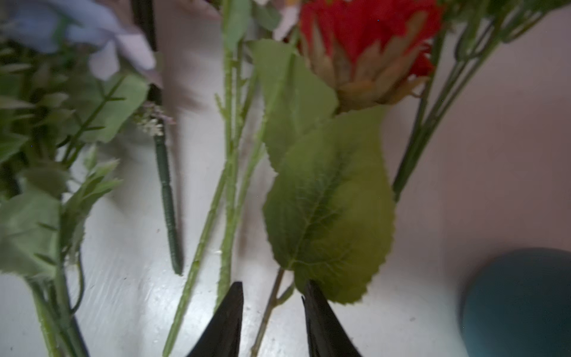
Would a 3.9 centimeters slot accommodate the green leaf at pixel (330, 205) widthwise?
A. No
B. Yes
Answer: A. No
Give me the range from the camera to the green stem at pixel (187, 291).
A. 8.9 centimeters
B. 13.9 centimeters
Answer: B. 13.9 centimeters
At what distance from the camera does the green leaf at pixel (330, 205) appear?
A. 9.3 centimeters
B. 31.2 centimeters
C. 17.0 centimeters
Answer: A. 9.3 centimeters
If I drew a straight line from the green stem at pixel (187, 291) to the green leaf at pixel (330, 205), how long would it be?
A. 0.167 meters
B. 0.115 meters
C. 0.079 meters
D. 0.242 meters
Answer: B. 0.115 meters
